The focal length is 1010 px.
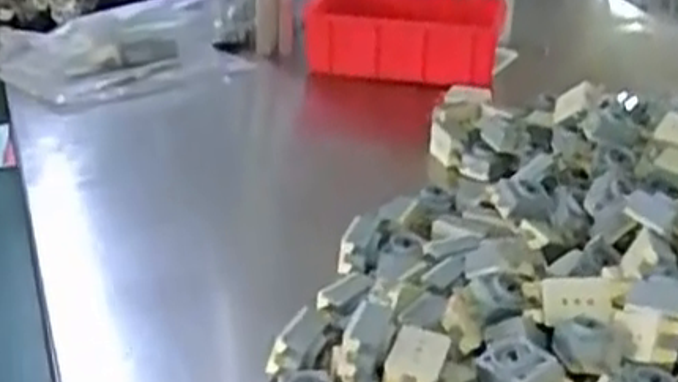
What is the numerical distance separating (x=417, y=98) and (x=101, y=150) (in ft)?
1.077

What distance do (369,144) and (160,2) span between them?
26.6 cm

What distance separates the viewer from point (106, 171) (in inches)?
40.82

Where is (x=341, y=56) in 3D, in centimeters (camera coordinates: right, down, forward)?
(0.3, -13.7, 102.5)

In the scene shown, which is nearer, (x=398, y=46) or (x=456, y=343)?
(x=456, y=343)

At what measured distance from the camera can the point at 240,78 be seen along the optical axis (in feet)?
3.447

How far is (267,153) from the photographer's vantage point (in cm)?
112.3

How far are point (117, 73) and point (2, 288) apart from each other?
0.726 ft

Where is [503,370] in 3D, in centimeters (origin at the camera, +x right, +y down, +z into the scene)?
(8.3, 9.1, 50.5)

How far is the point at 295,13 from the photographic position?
120.8 centimetres

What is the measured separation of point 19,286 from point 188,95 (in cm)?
26.6

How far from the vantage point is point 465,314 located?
0.555 m

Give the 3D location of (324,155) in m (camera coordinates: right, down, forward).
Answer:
(-0.017, -0.040, 1.133)

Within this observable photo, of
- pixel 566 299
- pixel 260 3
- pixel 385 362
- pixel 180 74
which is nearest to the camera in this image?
pixel 385 362

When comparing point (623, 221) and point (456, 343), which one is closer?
point (456, 343)

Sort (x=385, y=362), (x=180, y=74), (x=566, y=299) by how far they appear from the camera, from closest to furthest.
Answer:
(x=385, y=362), (x=566, y=299), (x=180, y=74)

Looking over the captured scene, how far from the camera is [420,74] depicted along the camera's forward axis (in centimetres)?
105.0

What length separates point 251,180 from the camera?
44.19 inches

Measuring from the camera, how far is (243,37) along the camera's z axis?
3.895ft

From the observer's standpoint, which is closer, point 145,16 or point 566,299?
point 566,299

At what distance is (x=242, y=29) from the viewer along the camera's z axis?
117.5 cm

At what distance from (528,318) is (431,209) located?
0.635ft

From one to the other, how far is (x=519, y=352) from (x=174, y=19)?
672 mm
